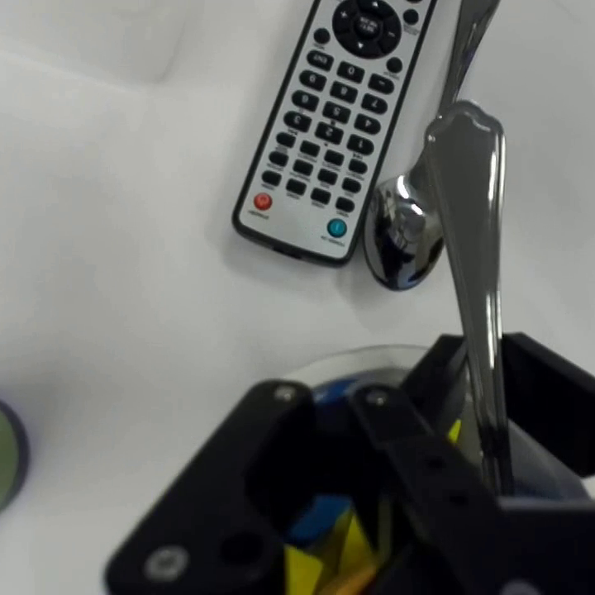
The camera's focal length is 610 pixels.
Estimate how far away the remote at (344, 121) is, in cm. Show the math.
Physical size ≈ 4.9 cm
Edge pixels: (276, 99), (390, 137)
Size in the image = √((390 - 276)² + (137 - 99)²) = 120 px
Depth = focal length · physical size / size in the image = 610 · 4.9 / 120 = 24.9 cm
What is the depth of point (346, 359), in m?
0.247
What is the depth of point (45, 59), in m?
0.252
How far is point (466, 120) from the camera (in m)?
0.155
